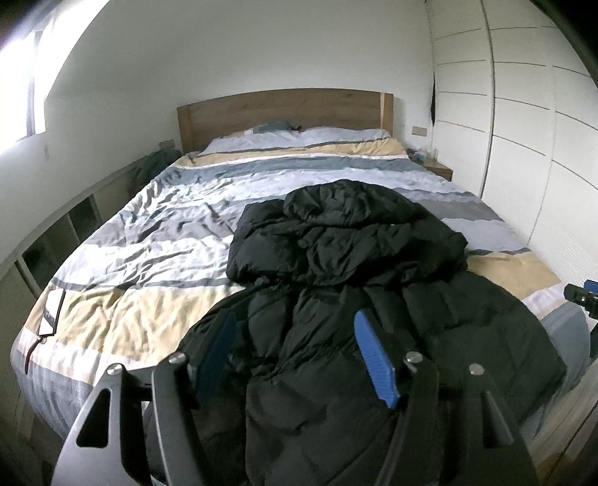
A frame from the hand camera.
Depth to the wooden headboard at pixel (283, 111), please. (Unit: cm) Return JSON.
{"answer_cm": 162.6}
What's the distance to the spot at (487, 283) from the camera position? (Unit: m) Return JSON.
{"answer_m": 0.324}
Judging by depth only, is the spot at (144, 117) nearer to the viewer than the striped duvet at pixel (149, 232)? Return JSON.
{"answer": false}
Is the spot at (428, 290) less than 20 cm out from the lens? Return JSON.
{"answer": false}
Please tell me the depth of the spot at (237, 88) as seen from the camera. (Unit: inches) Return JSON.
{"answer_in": 59.4}
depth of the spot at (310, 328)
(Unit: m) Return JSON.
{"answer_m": 0.277}
